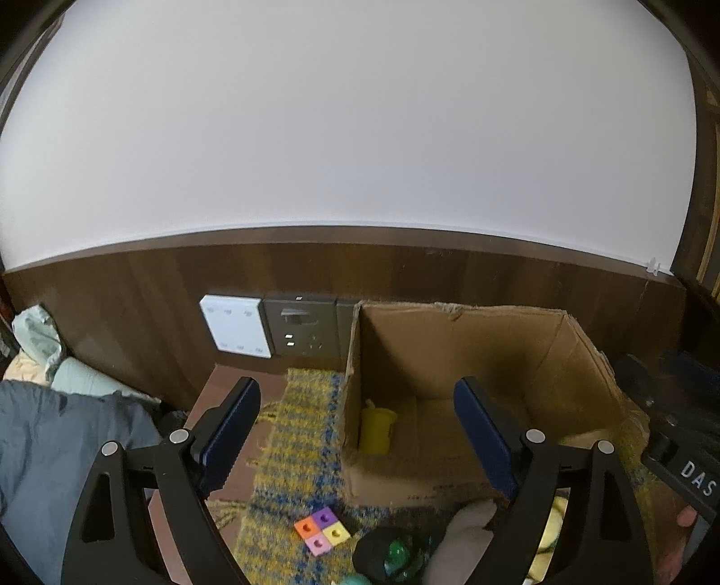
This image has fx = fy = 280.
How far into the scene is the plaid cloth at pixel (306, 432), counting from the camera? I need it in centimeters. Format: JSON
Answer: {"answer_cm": 30.6}
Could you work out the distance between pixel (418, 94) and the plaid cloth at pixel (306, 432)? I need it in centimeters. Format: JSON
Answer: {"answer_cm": 38.5}
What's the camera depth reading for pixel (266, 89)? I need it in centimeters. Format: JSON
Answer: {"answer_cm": 20.8}
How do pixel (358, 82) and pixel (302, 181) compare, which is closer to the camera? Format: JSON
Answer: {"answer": "pixel (358, 82)"}
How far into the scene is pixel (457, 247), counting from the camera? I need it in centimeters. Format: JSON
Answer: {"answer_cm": 24.6}
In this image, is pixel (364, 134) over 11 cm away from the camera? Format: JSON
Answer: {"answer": true}
